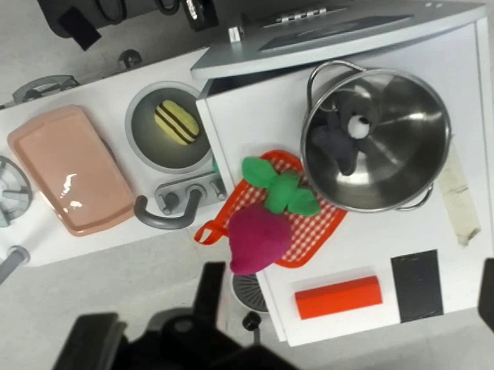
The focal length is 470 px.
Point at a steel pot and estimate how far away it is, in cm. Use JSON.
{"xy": [409, 142], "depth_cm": 40.1}
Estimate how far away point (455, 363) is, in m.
1.610
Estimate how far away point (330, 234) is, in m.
0.466
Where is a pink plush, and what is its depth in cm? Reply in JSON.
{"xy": [258, 236], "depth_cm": 42.1}
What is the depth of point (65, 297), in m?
1.496
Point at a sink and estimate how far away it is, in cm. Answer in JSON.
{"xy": [149, 142], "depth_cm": 82.2}
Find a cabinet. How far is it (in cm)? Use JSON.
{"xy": [368, 245], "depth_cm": 48.0}
